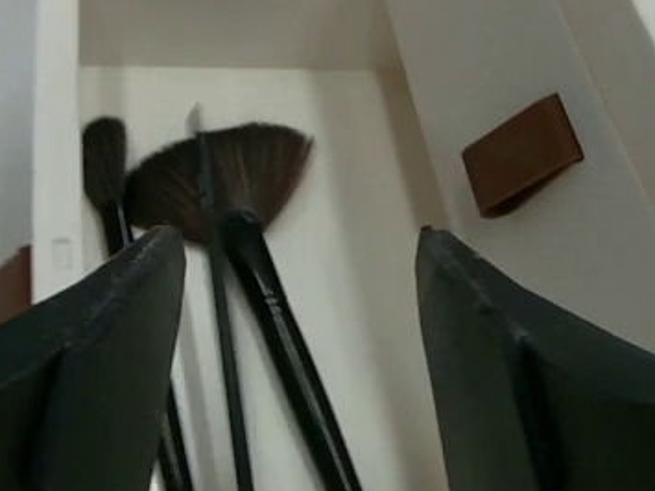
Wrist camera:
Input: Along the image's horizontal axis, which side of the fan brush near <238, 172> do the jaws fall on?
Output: right
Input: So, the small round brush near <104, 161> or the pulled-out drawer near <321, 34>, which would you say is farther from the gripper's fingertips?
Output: the pulled-out drawer
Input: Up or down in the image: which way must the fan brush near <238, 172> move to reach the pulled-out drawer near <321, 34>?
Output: up
